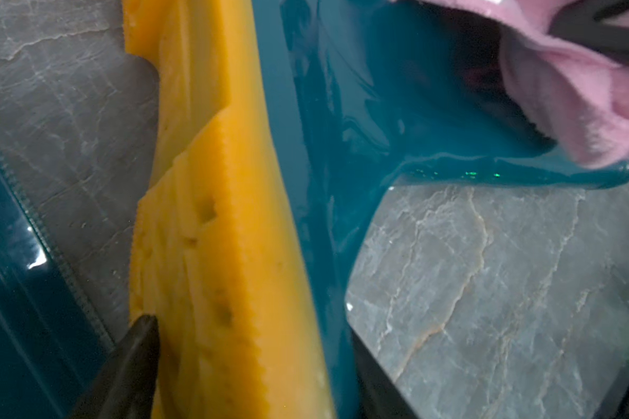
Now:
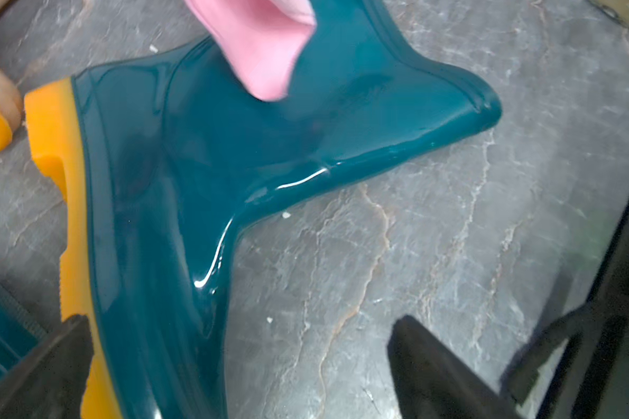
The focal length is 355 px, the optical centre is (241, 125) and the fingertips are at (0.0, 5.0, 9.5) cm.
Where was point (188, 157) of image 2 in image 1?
[345, 55]
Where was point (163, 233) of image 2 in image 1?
[320, 156]
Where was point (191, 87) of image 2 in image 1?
out of view
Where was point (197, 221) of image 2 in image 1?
[348, 156]
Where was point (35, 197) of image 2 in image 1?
[61, 3]
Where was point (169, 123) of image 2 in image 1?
out of view
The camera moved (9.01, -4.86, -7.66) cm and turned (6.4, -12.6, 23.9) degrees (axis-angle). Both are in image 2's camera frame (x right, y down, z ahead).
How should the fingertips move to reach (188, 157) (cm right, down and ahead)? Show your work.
Same point in image 1: (345, 55)
Lens distortion: small
With the camera's turn undone = (345, 55) rotated by (-6.4, 12.6, -23.9) degrees = (398, 36)
Shift in x = 398 - 188 = 210 px
Pixels from centre = 398 - 241 = 157 px
Depth = (focal length × move right - pixels from centre × move ahead) / shift = (355 × 9.01 - 157 × (-7.66)) / 210 = (3198.55 - (-1202.62)) / 210 = 4401.17 / 210 = 21.0 cm
Right of the camera ≈ -3.1 cm
Down from the camera ≈ 1.7 cm
Offset = (right, down, depth) - fingertips = (-3.1, 1.7, 21.0) - (0.0, 5.0, 9.5) = (-3.1, -3.3, 11.5) cm
If I closed now, would that point be between the fingertips? no
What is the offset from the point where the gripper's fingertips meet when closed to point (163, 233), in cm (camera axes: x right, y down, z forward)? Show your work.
Same point in image 1: (320, 156)
Lens distortion: small
With the camera's turn undone = (320, 156) rotated by (-6.4, 12.6, -23.9) degrees = (422, 144)
Shift in x = 422 - 163 = 259 px
Pixels from centre = 422 - 241 = 181 px
Depth = (focal length × move right - pixels from centre × move ahead) / shift = (355 × 9.01 - 181 × (-7.66)) / 259 = (3198.55 - (-1386.46)) / 259 = 4585.01 / 259 = 17.7 cm
Right of the camera ≈ -3.9 cm
Down from the camera ≈ 5.0 cm
Offset = (right, down, depth) - fingertips = (-3.9, 5.0, 17.7) - (0.0, 5.0, 9.5) = (-3.9, 0.0, 8.2) cm
If I closed now, would that point be between the fingertips? no
